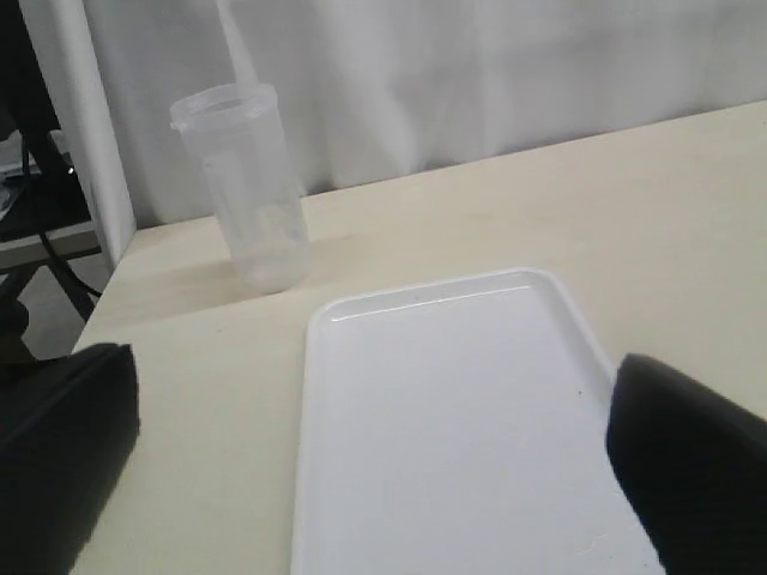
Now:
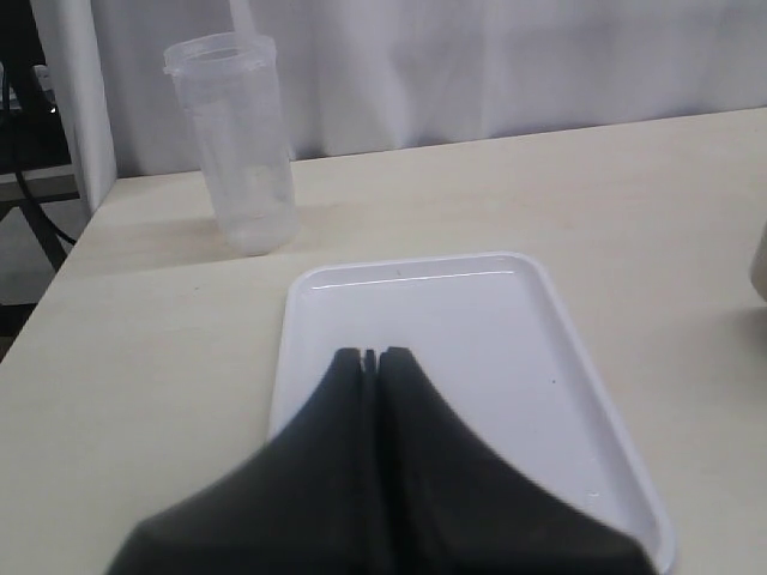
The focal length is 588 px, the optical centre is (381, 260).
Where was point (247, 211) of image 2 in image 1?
[262, 251]
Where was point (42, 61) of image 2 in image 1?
[57, 126]
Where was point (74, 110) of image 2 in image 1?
[90, 169]
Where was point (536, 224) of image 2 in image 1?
[548, 238]
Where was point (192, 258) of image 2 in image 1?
[213, 301]
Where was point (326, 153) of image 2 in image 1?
[335, 186]
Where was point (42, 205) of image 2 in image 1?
[68, 261]
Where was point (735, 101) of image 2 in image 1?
[737, 96]
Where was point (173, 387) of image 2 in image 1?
[203, 432]
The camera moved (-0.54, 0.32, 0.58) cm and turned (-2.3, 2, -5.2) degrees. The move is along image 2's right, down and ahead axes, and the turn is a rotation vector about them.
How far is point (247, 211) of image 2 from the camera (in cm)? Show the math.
In image 1: (262, 251)
Lens distortion: small
With the camera's turn undone = (262, 251) rotated by (2.3, -2, 5.2) degrees = (243, 215)
Shift in x = 243 − 247 = -4 px, too small to triangulate
Depth ≈ 49.0 cm
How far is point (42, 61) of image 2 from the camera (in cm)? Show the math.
In image 1: (57, 126)
Lens distortion: small
With the camera's turn undone = (57, 126) rotated by (2.3, -2, 5.2) degrees = (41, 67)
Shift in y = 67 − 61 = 6 px, too small to triangulate
Depth ≈ 68.8 cm
